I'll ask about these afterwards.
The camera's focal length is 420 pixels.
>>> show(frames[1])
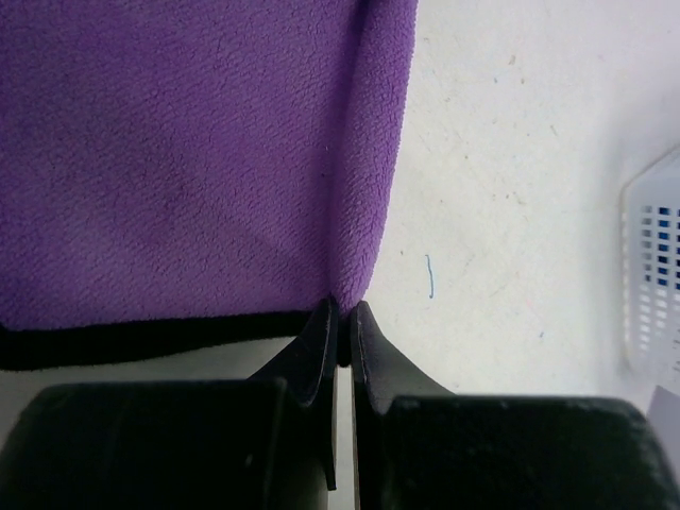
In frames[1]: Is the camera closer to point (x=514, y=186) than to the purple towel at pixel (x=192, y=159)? No
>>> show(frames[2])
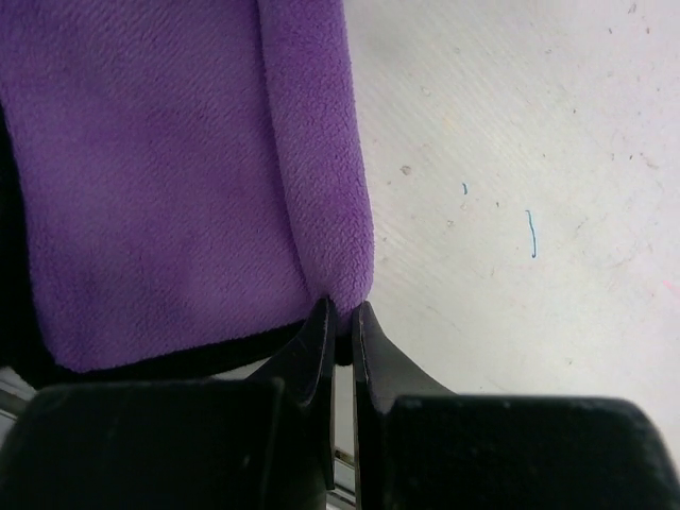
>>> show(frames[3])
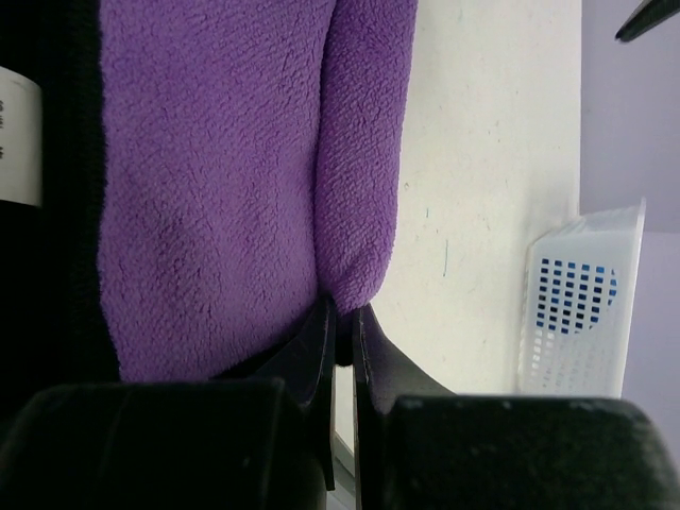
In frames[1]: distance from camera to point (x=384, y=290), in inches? 7.8 in, roughly.
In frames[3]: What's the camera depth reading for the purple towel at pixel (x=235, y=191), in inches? Close to 4.3 in.
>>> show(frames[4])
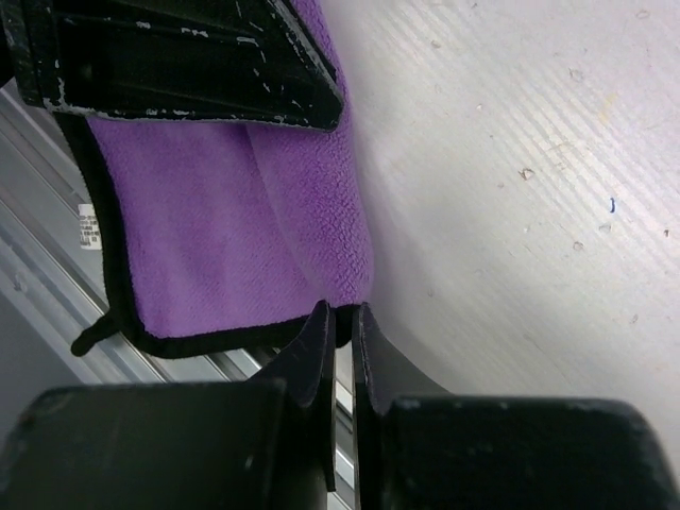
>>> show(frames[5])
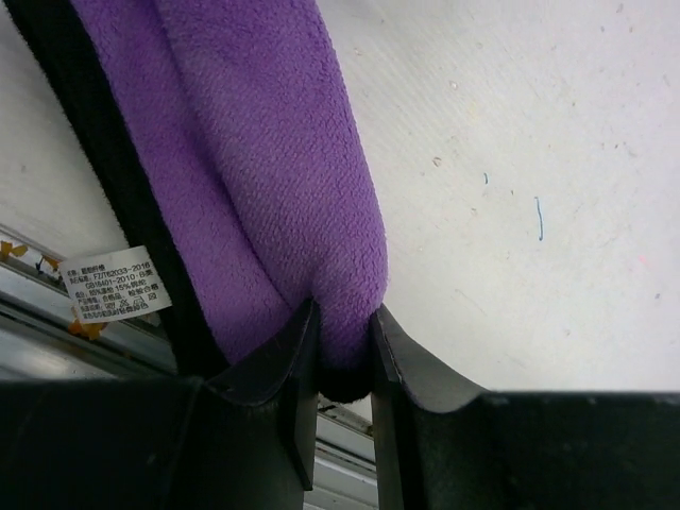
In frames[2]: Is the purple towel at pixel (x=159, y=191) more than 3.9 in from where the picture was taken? Yes
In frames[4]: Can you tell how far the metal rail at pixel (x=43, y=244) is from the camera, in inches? Close to 8.4 in.
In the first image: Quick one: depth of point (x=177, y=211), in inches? Its depth is about 5.4 in.
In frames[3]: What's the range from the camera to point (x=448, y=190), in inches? 10.5 in.
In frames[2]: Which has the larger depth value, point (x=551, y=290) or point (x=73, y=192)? Point (x=551, y=290) is farther.
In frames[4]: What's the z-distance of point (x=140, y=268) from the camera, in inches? Maybe 7.2 in.
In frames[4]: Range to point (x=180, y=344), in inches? Close to 7.2 in.
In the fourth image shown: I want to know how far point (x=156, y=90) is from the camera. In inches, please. 4.6 in from the camera.
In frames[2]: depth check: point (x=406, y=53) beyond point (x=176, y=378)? Yes
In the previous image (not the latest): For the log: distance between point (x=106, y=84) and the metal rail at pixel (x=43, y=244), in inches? Straight line: 5.7 in.
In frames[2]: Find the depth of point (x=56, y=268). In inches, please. Roughly 5.6 in.
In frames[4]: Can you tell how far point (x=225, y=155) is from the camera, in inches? It's roughly 6.5 in from the lens.
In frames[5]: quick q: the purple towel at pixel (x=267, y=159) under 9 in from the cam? Yes
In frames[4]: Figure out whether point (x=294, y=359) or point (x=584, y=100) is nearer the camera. Looks like point (x=294, y=359).
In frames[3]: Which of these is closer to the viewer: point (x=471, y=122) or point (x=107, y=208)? Point (x=107, y=208), I think.
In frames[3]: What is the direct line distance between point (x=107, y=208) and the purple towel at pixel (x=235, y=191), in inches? Approximately 1.3 in.
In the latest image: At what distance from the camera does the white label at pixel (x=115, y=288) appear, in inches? Around 5.4 in.
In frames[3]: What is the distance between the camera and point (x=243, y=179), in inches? Depth: 4.4 in.
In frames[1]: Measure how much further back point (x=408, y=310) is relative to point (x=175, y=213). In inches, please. Around 2.9 in, I think.
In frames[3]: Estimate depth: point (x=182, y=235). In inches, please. Roughly 3.8 in from the viewpoint.
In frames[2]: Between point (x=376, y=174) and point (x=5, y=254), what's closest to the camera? Point (x=5, y=254), I think.
